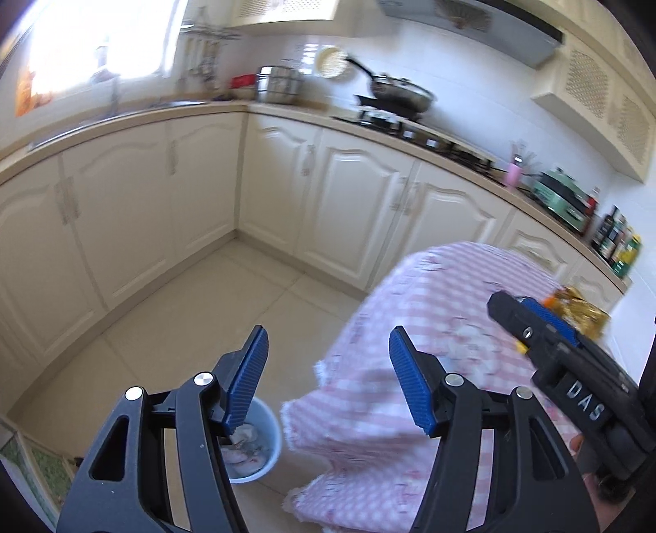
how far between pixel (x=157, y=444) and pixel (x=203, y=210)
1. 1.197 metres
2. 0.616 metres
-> 1
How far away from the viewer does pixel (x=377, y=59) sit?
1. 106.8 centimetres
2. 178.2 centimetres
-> 1
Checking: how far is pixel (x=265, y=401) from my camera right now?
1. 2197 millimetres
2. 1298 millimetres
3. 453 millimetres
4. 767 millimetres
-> 4
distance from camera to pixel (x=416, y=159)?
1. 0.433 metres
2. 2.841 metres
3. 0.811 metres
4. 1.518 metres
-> 3
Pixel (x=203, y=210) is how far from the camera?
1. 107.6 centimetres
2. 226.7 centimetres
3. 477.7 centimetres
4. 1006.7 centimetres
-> 1
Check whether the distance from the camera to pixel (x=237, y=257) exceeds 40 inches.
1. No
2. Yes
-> 2
